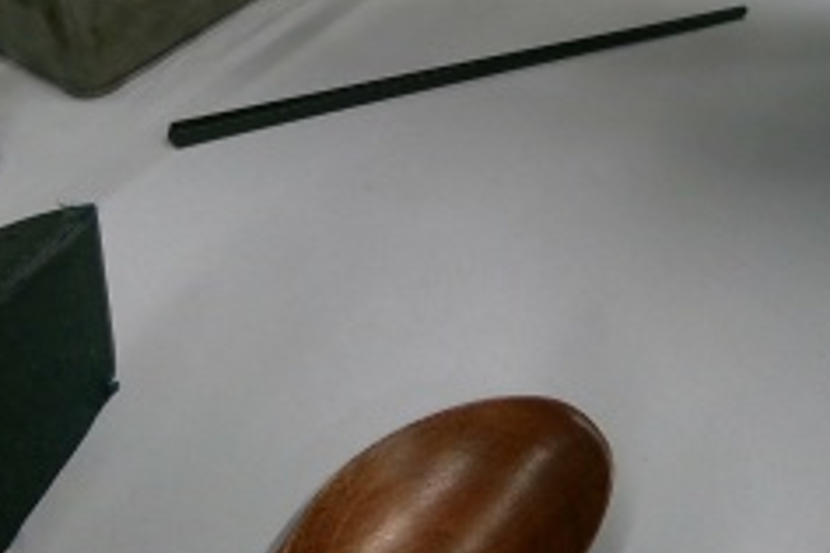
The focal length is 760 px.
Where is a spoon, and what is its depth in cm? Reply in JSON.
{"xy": [439, 505], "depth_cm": 14.0}
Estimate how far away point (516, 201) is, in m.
0.227
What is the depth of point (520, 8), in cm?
30.8
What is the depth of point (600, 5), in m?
0.316
